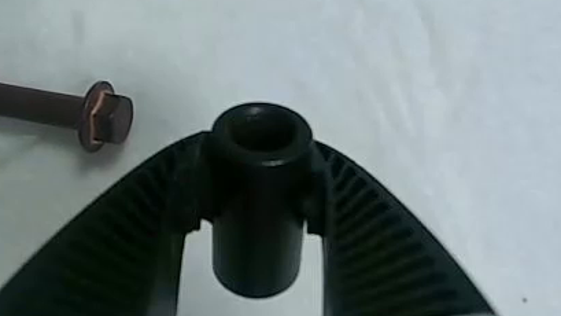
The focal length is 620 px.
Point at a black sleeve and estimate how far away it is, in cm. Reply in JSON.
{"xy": [261, 212], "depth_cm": 12.4}
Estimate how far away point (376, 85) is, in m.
0.182
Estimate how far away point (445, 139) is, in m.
0.180
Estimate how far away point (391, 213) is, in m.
0.111
